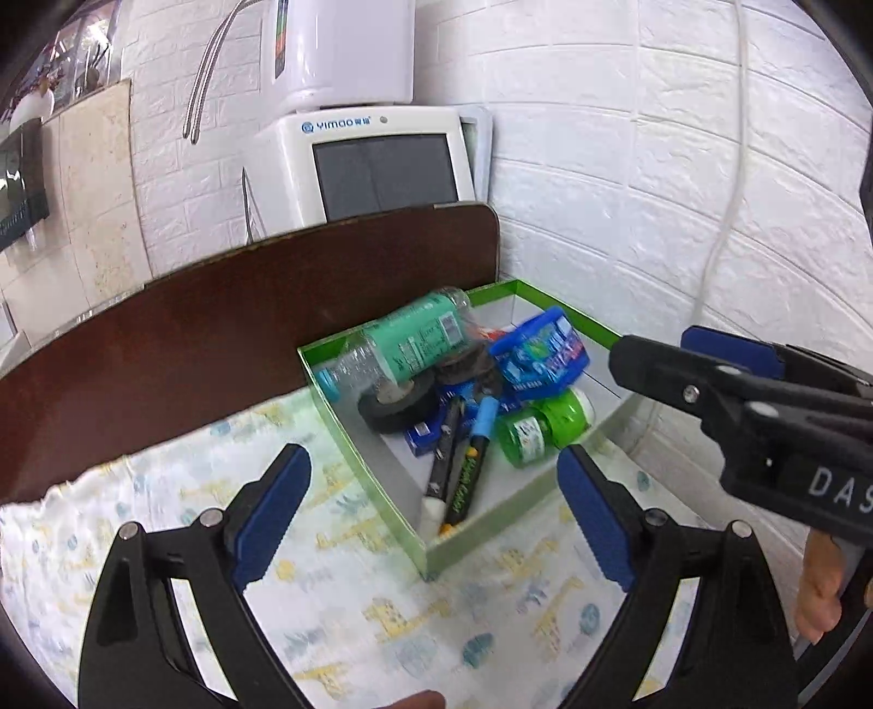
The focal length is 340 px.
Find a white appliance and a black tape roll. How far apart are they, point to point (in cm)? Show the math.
White appliance: pixel (341, 163), depth ≈ 26.7 cm
Black tape roll: pixel (386, 417), depth ≈ 25.6 cm
Difference in the image plane ≈ 23.3 cm
Depth difference = 26.7 − 25.6 = 1.1 cm
Straight-line distance = √(difference in the image plane² + depth difference²) = √(23.3² + 1.1²) = 23.3 cm
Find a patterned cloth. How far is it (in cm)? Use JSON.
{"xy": [504, 631], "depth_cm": 15.3}
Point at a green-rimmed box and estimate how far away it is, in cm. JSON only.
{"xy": [392, 476], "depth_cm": 25.1}
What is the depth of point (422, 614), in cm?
16.4
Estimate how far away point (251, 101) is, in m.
0.459
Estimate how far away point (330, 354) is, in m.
0.292
